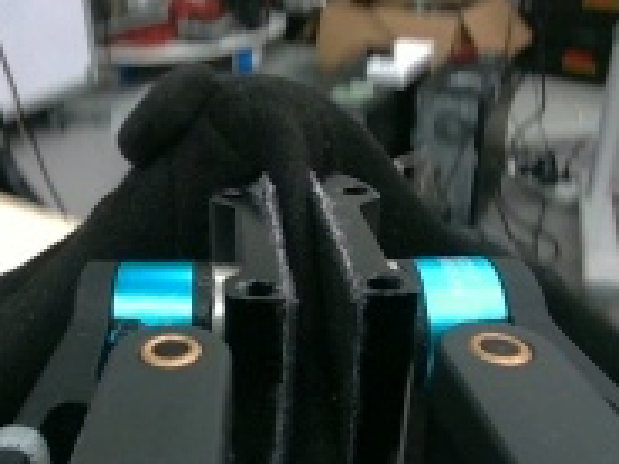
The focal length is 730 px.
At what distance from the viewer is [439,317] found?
84 millimetres

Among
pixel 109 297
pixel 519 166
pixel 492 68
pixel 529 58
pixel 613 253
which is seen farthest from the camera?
pixel 529 58

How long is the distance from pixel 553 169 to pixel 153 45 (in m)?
1.522

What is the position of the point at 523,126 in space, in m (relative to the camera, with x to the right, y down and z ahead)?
(0.606, -0.308, 2.199)

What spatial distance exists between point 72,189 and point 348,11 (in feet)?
3.772

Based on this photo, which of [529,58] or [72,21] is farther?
[529,58]

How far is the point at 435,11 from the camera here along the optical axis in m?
2.418

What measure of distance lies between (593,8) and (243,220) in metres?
2.655

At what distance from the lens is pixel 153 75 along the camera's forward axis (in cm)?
285.7

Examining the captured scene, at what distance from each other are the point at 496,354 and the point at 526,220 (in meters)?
1.755

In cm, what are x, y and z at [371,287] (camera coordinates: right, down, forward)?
(0.7, 0.6, 8.4)

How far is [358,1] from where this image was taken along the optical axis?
267.7cm

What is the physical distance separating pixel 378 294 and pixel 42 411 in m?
0.037

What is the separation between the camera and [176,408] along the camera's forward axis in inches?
2.43

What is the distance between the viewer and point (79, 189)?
201.3 cm

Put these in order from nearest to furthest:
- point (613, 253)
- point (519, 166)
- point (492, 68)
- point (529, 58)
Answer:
point (613, 253), point (492, 68), point (519, 166), point (529, 58)

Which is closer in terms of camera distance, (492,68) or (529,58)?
(492,68)

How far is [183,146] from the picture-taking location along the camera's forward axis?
0.407ft

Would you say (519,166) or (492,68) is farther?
(519,166)

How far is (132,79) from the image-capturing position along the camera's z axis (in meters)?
2.846

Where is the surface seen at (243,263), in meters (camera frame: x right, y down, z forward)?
(-0.008, 0.004, 0.087)

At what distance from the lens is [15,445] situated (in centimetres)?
6.1
